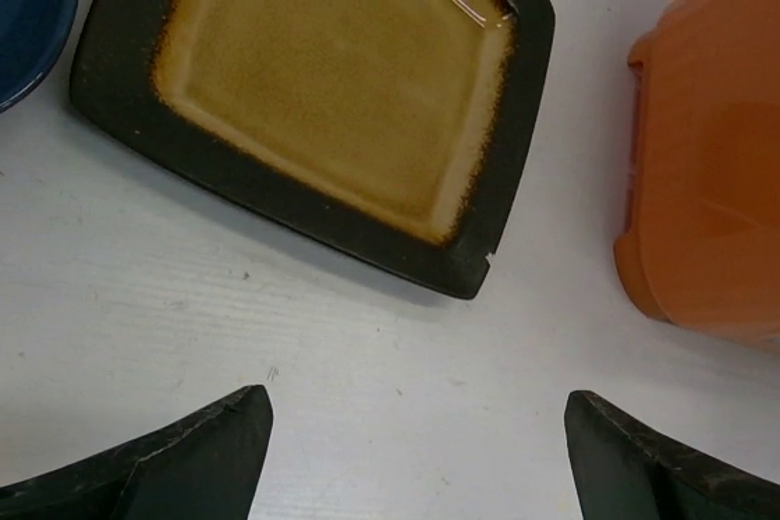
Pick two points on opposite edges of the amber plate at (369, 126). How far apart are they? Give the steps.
True span ~ 20.8 cm
Edge pixels: (78, 46), (527, 155)
Span in pixels = sqrt((527 - 78)**2 + (155 - 46)**2) = 462 px
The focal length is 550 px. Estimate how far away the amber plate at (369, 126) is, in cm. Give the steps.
Distance from the camera = focal length * true span / span in pixels = 550 * 20.8 / 462 = 24.8 cm
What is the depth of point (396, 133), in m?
0.279
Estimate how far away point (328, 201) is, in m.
0.245
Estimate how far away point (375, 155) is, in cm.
27.2
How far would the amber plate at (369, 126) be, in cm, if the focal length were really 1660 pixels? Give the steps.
Distance from the camera = focal length * true span / span in pixels = 1660 * 20.8 / 462 = 74.7 cm
